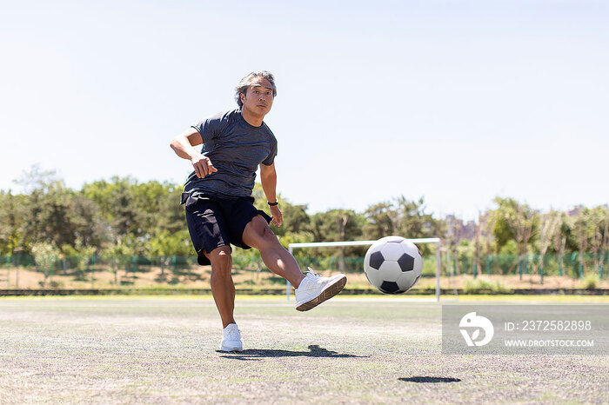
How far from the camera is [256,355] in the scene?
4188mm

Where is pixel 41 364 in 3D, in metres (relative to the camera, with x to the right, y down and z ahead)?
(-1.61, 0.99, 3.73)

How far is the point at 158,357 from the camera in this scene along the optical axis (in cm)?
410

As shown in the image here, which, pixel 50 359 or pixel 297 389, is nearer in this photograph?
pixel 297 389

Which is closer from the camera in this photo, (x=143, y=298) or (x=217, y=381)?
(x=217, y=381)

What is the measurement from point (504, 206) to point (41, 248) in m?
35.1

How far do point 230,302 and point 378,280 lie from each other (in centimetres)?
120

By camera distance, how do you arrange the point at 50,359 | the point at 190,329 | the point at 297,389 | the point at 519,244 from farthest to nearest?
1. the point at 519,244
2. the point at 190,329
3. the point at 50,359
4. the point at 297,389

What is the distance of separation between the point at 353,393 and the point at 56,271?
33.5 metres

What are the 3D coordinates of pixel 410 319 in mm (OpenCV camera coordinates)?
(1634, 1809, 9422)

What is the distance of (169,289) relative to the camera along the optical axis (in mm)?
31984

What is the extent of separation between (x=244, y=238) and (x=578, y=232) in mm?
45790

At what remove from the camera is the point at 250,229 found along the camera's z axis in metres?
4.59

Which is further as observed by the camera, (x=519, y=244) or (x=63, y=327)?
(x=519, y=244)

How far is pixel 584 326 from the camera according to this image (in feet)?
26.4

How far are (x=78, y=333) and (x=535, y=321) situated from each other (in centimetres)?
675

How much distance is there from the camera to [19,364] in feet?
12.3

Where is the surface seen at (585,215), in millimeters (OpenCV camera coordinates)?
(21478, 1032, 46656)

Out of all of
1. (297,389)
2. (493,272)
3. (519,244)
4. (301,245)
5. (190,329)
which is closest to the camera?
(297,389)

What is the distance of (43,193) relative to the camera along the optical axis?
48.2m

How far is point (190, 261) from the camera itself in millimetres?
33406

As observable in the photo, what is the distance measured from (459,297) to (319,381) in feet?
75.7

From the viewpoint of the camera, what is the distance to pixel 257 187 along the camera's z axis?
44.5 m
